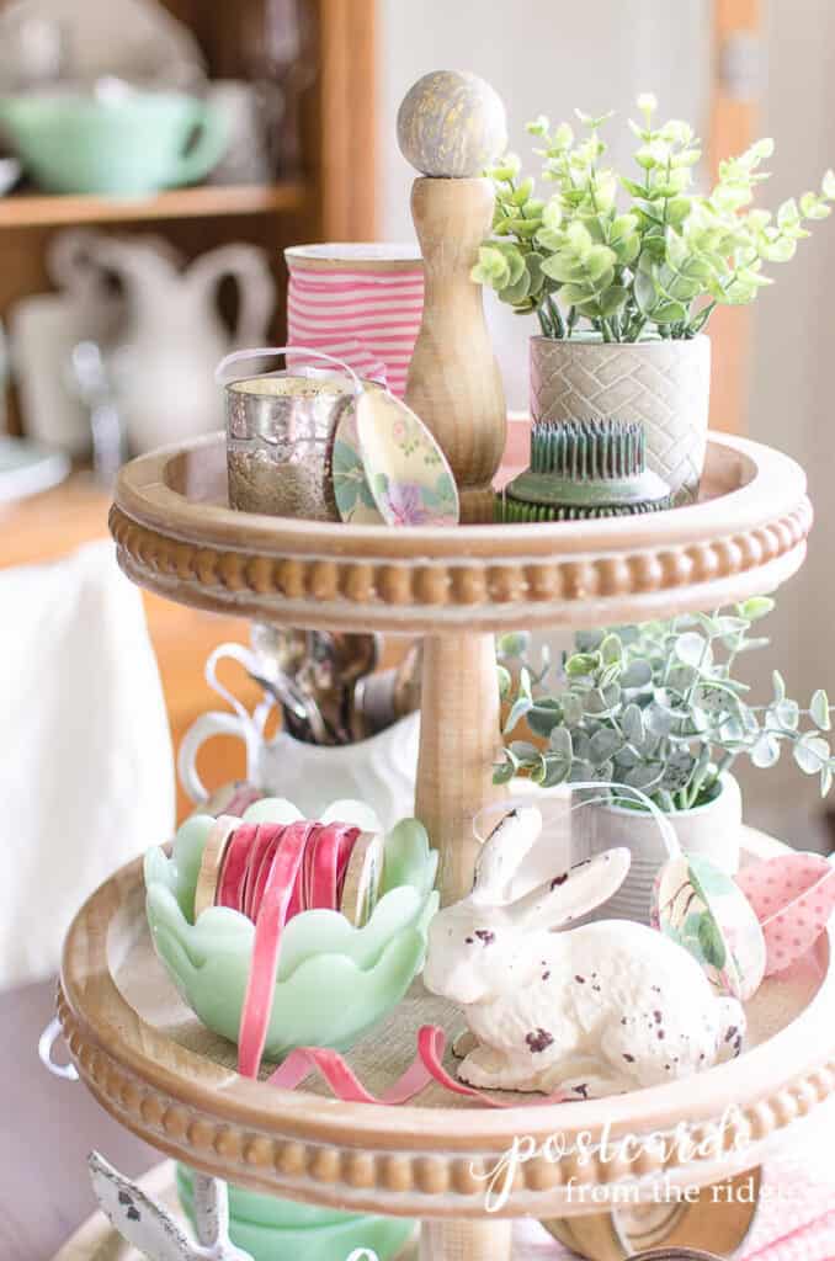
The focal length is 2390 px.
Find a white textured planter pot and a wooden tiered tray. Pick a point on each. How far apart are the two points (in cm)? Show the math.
White textured planter pot: at (632, 395), depth ≈ 105.3 cm
Wooden tiered tray: at (458, 585), depth ≈ 93.2 cm
Offset in the image plane ≈ 11.7 cm
Depth offset = 105.3 − 93.2 = 12.1 cm
Total distance = √(offset in the image plane² + depth offset²) = √(11.7² + 12.1²) = 16.8 cm
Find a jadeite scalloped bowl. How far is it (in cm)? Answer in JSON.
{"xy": [312, 940], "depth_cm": 101.8}
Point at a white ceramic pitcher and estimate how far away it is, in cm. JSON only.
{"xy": [306, 762], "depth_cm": 126.4}
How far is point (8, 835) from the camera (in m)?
1.649
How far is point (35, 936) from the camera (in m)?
1.677
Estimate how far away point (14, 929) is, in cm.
166.7
